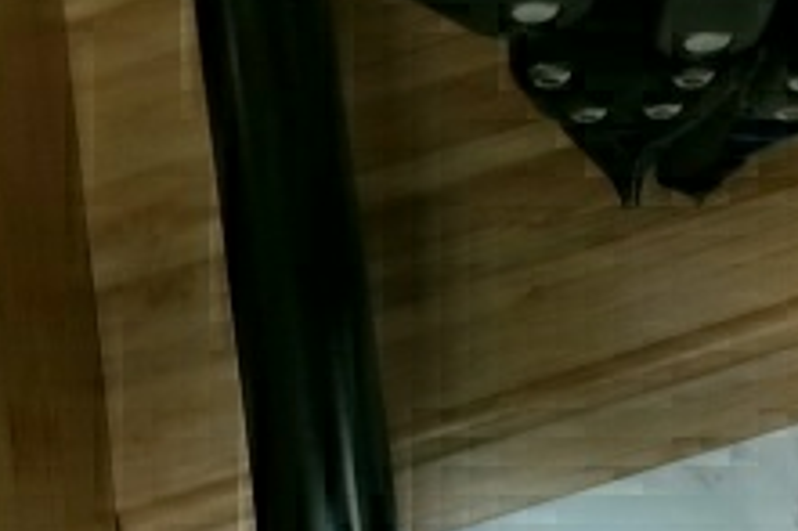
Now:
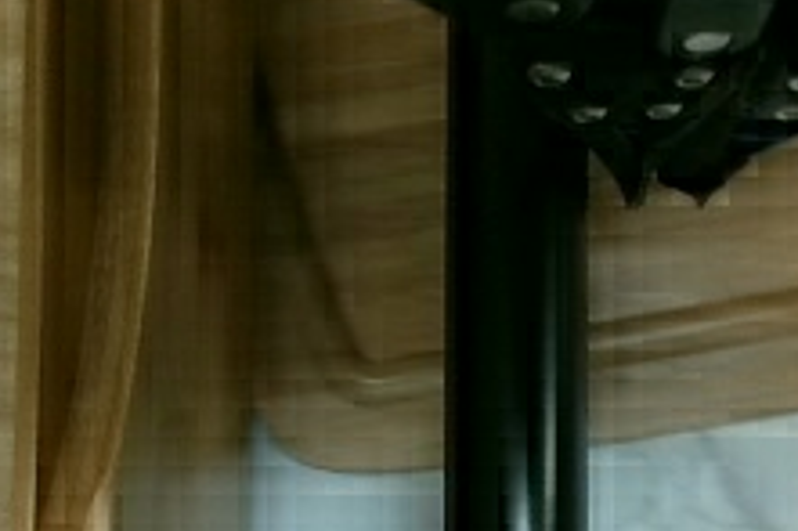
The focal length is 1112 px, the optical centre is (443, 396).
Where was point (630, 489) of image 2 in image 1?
out of view
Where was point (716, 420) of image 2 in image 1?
[434, 526]
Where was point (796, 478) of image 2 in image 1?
out of view
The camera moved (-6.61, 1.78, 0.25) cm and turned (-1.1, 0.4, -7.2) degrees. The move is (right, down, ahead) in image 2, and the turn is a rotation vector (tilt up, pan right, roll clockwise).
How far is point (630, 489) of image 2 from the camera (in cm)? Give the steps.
Match in image 1: out of view, so can't triangulate
Depth: about 24.3 cm
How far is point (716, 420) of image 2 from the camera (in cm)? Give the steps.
Match in image 1: (434, 526)
Lens distortion: small
Without the rotation = (434, 526) rotated by (1.1, -0.4, 7.2) degrees = (411, 502)
Shift in x = 411 - 716 = -305 px
Pixels from centre = 411 - 443 = -32 px
Depth = (focal length * move right - pixels from centre * move ahead) / shift = (1112 * (-6.61) - (-32) * 0.25) / (-305) = (-7350.32 - (-8)) / (-305) = -7342.32 / (-305) = 24.1 cm
